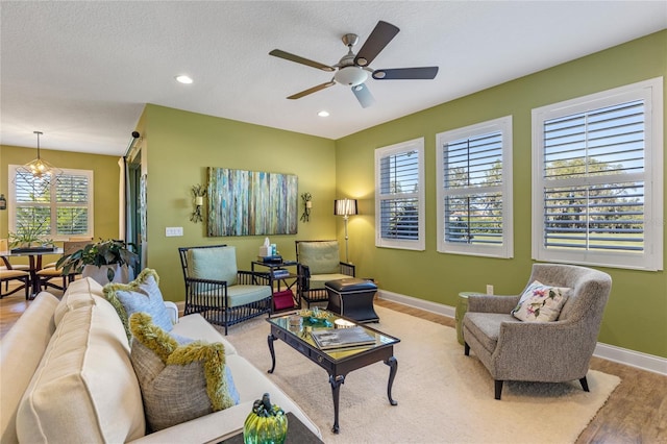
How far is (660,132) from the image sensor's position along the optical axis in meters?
2.64

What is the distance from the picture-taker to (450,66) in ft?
10.5

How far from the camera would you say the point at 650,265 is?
106 inches

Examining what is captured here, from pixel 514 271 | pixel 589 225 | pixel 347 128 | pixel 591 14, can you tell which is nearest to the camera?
pixel 591 14

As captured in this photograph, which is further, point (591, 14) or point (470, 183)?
point (470, 183)

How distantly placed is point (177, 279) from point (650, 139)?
17.7 ft

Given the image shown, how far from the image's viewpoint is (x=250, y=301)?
368 cm

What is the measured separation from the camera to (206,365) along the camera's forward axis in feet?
3.61

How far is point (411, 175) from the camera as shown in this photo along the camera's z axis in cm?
473

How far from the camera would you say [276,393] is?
149cm

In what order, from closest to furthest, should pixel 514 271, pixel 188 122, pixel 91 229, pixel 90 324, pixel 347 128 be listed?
pixel 90 324
pixel 514 271
pixel 188 122
pixel 347 128
pixel 91 229

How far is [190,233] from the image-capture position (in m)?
4.57

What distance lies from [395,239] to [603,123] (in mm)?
2817

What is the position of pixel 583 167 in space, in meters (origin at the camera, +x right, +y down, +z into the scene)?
(2.43, -0.53, 3.06)

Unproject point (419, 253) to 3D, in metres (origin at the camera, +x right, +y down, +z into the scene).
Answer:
(1.25, 0.46, 4.59)

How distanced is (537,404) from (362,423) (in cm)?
125

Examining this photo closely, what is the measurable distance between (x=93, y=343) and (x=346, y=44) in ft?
8.87

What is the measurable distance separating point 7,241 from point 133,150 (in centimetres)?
292

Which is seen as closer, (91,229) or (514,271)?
(514,271)

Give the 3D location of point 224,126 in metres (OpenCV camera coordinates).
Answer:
(-1.67, -1.46, 4.83)

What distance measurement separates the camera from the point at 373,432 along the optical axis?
1.93m

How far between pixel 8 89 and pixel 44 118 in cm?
118
